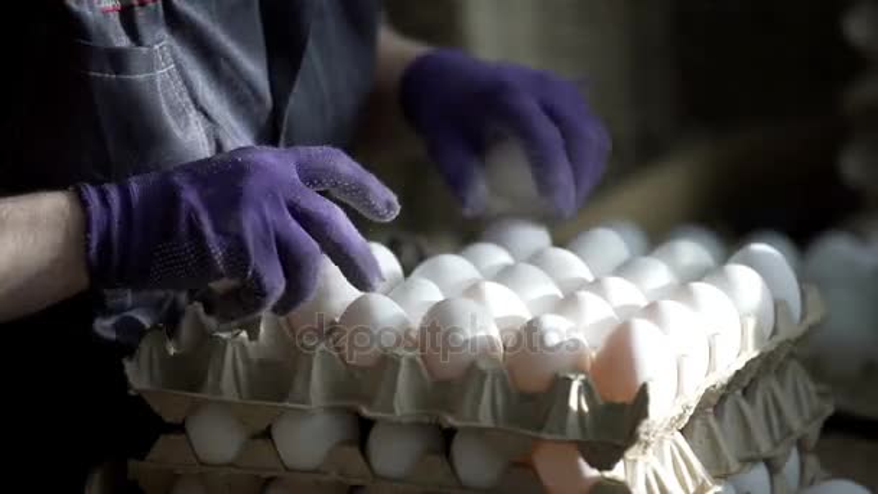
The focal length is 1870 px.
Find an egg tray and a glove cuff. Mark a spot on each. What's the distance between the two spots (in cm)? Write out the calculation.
Egg tray: at (472, 396), depth ≈ 104.3 cm
Glove cuff: at (101, 231), depth ≈ 105.5 cm
Gap across the image ≈ 22.9 cm
Depth gap = 105.5 - 104.3 = 1.2 cm
Straight-line distance = √(gap across the image² + depth gap²) = √(22.9² + 1.2²) = 22.9 cm
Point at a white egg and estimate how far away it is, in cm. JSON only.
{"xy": [637, 366], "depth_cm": 103.2}
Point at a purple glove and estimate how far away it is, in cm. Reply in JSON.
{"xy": [236, 226], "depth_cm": 104.6}
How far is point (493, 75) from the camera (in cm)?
134.9
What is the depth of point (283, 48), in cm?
124.8
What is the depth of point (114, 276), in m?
1.064
